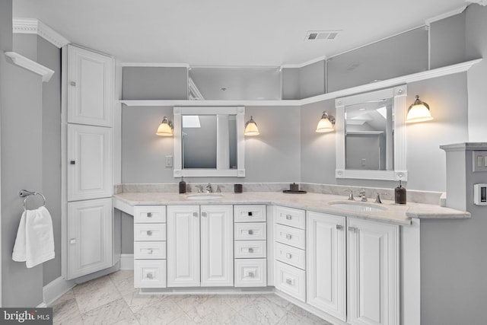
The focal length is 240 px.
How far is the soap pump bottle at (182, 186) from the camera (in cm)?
279.7
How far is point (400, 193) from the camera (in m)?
2.041
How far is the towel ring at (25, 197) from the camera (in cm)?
162.2
